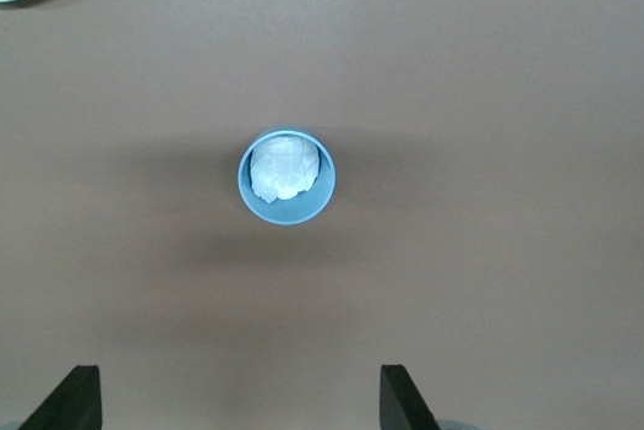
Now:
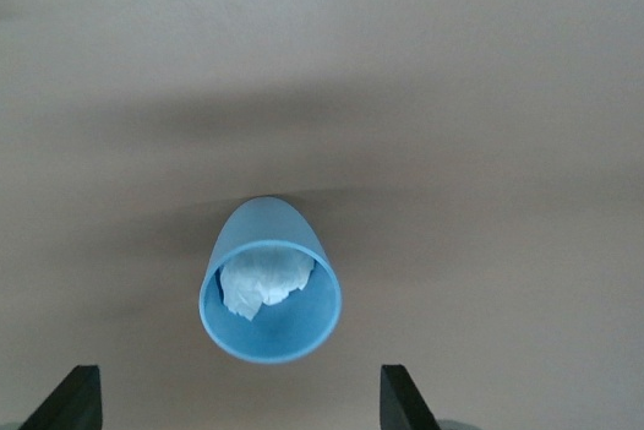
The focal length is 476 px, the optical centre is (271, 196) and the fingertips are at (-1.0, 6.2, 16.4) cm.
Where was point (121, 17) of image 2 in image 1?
out of view
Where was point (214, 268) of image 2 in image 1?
[248, 153]
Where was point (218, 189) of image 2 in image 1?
[253, 117]
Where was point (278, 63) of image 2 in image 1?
[308, 29]
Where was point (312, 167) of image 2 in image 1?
[326, 109]
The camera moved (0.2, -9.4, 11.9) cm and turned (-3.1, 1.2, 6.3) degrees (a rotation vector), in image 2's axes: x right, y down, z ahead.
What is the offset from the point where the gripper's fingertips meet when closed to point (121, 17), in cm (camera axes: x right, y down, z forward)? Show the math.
Same point in image 1: out of view, so can't triangulate
Depth ≈ 30.0 cm
Right of the camera = (x - centre x) · depth / focal length = (121 - 271) · 30.0 / 476 = -9.5 cm
Down from the camera = (y - centre y) · depth / focal length = (17 - 196) · 30.0 / 476 = -11.3 cm
Offset = (right, down, depth) - fingertips = (-9.5, -11.3, 30.0) - (-1.0, 6.2, 16.4) = (-8.5, -17.5, 13.6) cm
Is that point where the fingertips would close? no
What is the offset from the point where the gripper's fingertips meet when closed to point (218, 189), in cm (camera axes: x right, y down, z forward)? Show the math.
Same point in image 1: (253, 117)
Lens distortion: small
Without the rotation = (253, 117) rotated by (3.1, -1.2, -6.3) degrees = (233, 93)
Shift in y = 93 - 189 = -96 px
Pixels from centre = 93 - 196 = -103 px
Depth = (focal length · move down - pixels from centre · move ahead) / shift = (476 · (-9.4) - (-103) · 11.9) / (-96) = (-4474.4 - (-1225.7)) / (-96) = -3248.7 / (-96) = 33.8 cm
Right of the camera = (x - centre x) · depth / focal length = (218 - 271) · 33.8 / 476 = -3.8 cm
Down from the camera = (y - centre y) · depth / focal length = (189 - 196) · 33.8 / 476 = -0.5 cm
Offset = (right, down, depth) - fingertips = (-3.8, -0.5, 33.8) - (-1.0, 6.2, 16.4) = (-2.8, -6.7, 17.4) cm
Is that point where the fingertips would close? no
